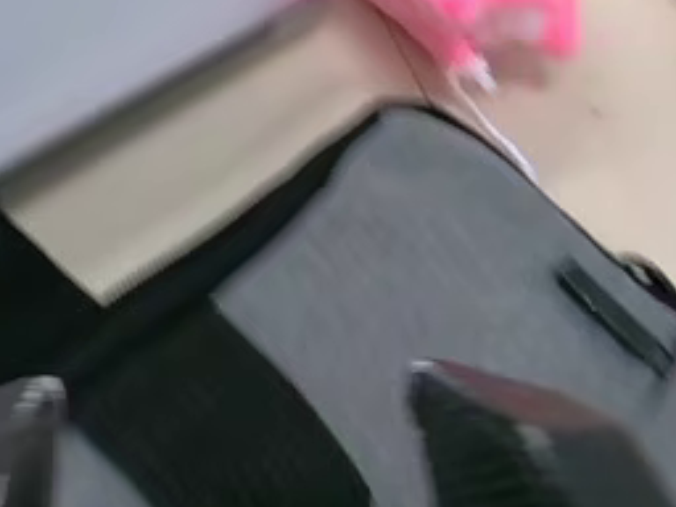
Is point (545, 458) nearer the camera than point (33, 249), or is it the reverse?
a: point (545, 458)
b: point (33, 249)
a
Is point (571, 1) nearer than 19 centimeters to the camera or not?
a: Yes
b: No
b
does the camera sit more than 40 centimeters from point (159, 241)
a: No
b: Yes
a
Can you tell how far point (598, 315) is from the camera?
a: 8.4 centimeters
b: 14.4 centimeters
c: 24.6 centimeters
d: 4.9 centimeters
c
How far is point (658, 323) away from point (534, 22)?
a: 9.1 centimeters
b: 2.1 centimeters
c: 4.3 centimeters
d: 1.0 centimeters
a
